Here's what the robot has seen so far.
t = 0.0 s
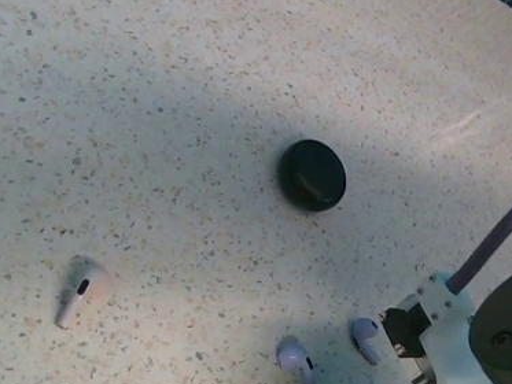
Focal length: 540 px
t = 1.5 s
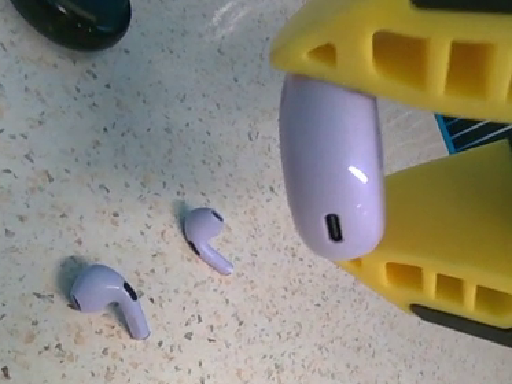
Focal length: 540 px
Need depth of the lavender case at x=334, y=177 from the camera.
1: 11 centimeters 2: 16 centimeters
1

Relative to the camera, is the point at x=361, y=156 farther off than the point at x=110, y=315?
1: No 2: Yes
1

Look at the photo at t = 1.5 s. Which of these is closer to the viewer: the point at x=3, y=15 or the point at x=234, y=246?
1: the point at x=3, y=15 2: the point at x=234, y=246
1

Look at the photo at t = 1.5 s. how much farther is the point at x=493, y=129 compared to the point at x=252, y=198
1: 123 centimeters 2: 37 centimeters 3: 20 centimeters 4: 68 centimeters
2

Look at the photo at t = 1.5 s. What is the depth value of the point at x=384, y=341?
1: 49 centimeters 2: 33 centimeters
2

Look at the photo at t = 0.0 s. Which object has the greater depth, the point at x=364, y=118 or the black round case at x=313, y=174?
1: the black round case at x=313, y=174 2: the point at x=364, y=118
2

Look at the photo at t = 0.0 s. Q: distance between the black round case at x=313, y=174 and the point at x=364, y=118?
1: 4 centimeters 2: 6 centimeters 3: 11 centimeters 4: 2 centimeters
3

